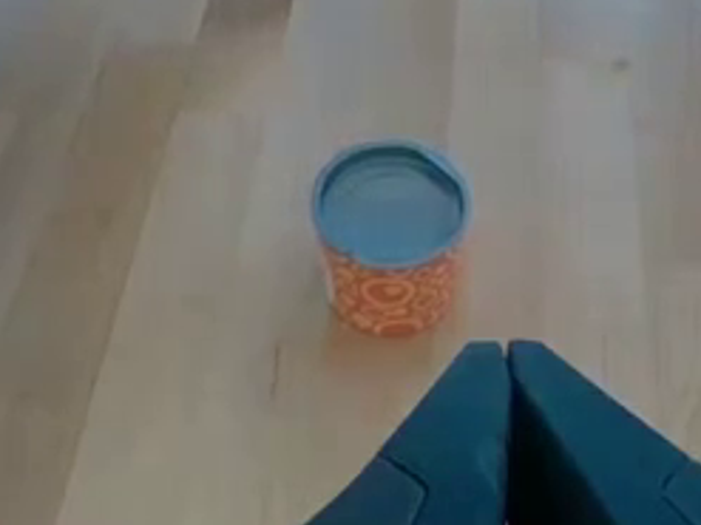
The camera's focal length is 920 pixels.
**Please work out how wide the orange-banded can at column 390, row 194 is.**
5.7 cm.

**What is the longest dimension of the orange-banded can at column 390, row 194?**
8.5 cm.

**Need depth of the orange-banded can at column 390, row 194 from the camera.**
38.7 cm.

